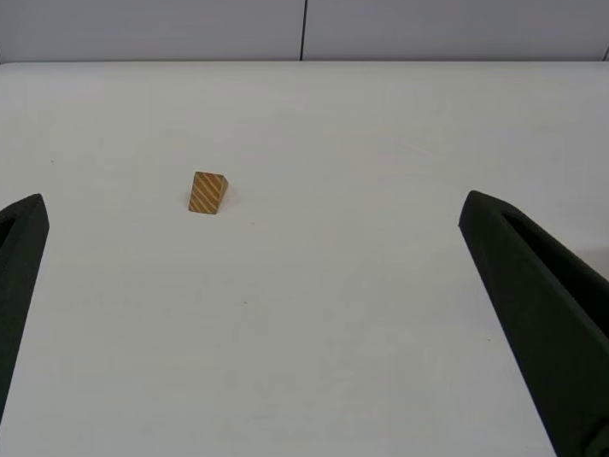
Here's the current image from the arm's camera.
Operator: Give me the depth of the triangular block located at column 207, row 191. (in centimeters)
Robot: 46 cm.
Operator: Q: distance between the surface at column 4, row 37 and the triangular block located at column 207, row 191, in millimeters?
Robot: 416 mm.
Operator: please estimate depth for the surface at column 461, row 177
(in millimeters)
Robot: 536 mm.
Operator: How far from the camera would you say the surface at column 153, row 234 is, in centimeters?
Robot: 43 cm.
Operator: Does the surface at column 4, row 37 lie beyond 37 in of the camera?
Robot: No.
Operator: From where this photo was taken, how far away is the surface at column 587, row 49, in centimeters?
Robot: 78 cm.
